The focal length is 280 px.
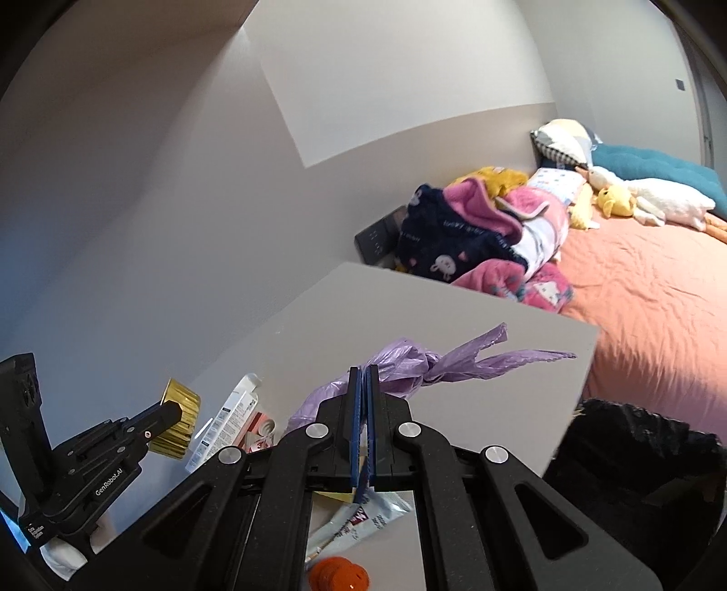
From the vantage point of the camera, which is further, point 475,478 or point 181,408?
point 181,408

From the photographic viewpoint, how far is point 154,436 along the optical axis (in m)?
0.140

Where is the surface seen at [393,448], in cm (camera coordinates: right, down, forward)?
(0.9, 4.2, 7.4)

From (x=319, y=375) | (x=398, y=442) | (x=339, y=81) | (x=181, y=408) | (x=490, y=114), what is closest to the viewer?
(x=398, y=442)

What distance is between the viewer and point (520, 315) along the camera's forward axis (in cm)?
31.0

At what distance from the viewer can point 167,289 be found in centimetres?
37.5

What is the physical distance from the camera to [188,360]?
0.426m

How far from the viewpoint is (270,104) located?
15.32 inches

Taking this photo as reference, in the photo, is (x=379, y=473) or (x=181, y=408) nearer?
(x=379, y=473)

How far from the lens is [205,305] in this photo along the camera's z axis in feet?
1.405

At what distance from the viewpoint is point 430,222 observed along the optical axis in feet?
1.779

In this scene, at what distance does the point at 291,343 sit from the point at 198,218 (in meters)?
0.259

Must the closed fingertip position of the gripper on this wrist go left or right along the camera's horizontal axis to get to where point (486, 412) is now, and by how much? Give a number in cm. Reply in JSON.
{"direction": "right", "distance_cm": 11.6}

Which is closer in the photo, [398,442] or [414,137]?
[398,442]

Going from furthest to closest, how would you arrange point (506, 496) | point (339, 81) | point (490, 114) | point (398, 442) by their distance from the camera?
point (490, 114)
point (339, 81)
point (398, 442)
point (506, 496)

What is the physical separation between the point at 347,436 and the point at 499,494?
1.94 inches

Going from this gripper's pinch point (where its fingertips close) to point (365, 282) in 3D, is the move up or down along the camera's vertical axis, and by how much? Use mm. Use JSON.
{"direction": "up", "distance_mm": 79}

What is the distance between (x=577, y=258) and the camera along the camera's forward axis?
0.720 metres

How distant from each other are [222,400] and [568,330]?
0.487 metres

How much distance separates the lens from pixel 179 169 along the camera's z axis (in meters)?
0.332

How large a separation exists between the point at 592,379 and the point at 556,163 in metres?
1.323

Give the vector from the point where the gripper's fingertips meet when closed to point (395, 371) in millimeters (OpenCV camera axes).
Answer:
(15, -3, 11)

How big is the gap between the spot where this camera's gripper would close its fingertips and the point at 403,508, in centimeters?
14.1

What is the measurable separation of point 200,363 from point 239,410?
0.190 m

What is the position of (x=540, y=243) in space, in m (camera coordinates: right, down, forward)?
(0.453, -0.162, 0.600)

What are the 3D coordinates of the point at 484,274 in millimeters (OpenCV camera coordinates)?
(202, -54, 440)

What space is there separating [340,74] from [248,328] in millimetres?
573
